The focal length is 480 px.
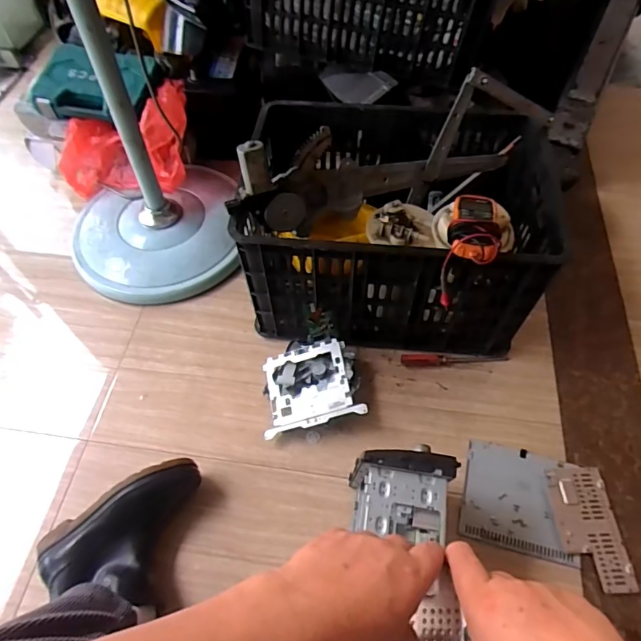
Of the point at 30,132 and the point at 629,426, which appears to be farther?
the point at 30,132

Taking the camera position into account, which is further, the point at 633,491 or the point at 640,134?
the point at 640,134

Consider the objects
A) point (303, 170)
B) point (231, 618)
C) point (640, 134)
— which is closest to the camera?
point (231, 618)

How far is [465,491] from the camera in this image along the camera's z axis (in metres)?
0.776

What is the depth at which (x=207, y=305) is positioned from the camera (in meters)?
1.004

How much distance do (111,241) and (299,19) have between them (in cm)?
62.1

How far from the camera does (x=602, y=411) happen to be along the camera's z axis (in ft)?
2.785

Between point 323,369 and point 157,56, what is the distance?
886 mm

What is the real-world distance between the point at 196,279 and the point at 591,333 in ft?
2.603

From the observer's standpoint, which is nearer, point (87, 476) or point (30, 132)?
point (87, 476)

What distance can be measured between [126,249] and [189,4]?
0.538 m

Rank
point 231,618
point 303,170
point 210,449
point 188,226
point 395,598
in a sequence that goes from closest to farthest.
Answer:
point 231,618
point 395,598
point 303,170
point 210,449
point 188,226

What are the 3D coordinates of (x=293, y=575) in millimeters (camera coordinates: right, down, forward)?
(-17, 156, 296)

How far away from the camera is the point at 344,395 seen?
803 millimetres

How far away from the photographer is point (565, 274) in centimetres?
100.8

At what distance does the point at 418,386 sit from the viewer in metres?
0.886

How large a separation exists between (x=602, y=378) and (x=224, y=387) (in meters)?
0.694

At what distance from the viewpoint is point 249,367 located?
921 mm

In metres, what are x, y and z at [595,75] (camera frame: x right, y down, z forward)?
(0.667, -0.595, 1.173)

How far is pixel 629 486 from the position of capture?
0.781m

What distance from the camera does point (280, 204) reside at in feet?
2.447

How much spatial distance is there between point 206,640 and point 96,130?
117.6 centimetres

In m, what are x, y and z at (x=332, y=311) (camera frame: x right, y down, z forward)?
(0.021, -0.016, 0.852)
